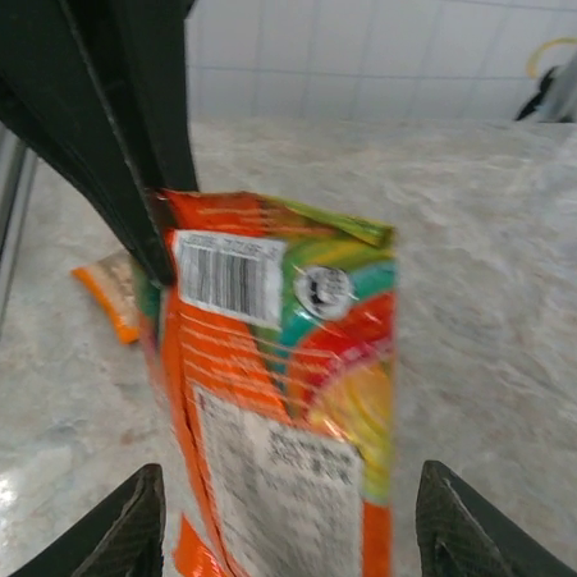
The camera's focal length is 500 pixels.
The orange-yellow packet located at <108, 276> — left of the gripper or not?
Yes
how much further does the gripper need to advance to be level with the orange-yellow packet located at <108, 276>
Approx. 30.1 centimeters.
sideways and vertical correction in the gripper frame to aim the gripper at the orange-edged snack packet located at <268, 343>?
Go 0.5 centimeters left and 2.0 centimeters up.
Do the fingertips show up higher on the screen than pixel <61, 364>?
No.
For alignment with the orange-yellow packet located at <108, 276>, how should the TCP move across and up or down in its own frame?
Move 14.7 centimeters left and 8.2 centimeters down.
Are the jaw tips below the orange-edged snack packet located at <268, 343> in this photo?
Yes.
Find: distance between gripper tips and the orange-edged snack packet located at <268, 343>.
2.9 centimeters in a straight line.
